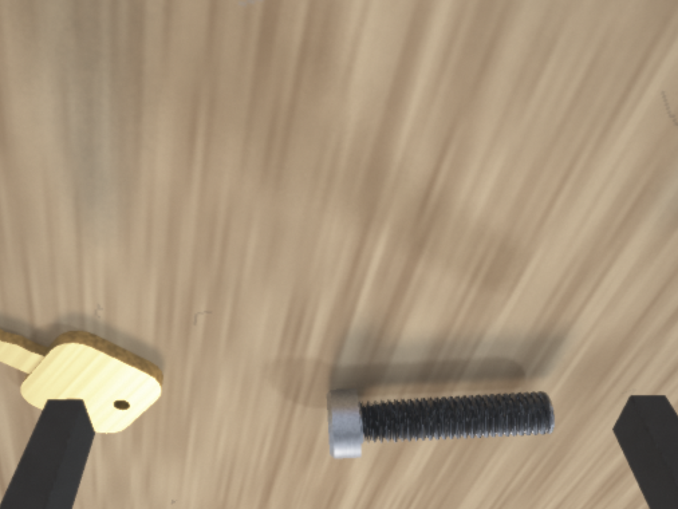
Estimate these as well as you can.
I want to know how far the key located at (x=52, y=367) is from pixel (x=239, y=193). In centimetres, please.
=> 6.1cm
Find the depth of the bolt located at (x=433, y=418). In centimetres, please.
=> 14.0cm
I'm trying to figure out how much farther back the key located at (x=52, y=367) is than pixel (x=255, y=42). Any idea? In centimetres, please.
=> 3.8cm
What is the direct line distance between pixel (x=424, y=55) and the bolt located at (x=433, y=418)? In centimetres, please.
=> 8.1cm
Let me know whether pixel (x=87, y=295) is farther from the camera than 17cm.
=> Nope
